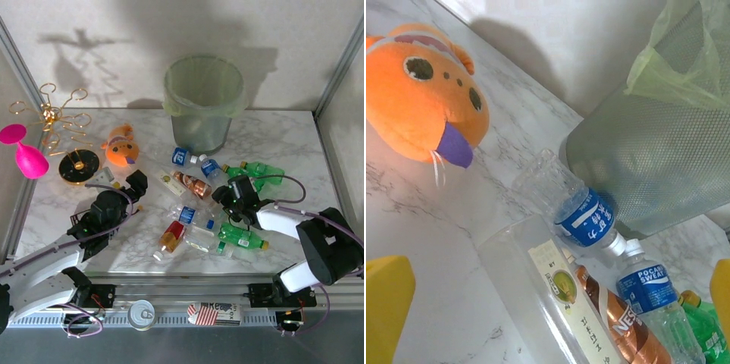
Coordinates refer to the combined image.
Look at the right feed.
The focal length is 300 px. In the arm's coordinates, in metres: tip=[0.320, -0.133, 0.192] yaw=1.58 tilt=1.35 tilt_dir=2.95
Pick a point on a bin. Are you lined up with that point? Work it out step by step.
Bin: at (697, 129)
Spot straight below the gripper: (382, 363)
Offset right in the picture ~ 0.170 m
Offset up in the picture ~ 0.208 m
Picture right, in the arm's axes = (cos(yaw), sin(yaw)) = (cos(1.58), sin(1.58)) = (-0.009, 1.000)
Picture up, in the arm's axes = (-sin(yaw), cos(yaw)) = (-1.000, -0.009)
Move = offset right * picture right + offset up * picture up = 0.170 * (-0.009, 1.000) + 0.208 * (-1.000, -0.009) = (-0.210, 0.168) m
New position = tip + move = (0.320, -0.133) + (-0.210, 0.168) = (0.110, 0.035) m
Length of the move = sqrt((-0.210)**2 + 0.168**2) = 0.269 m
Lined up (within 0.02 m)? 0.269 >= 0.02, so no
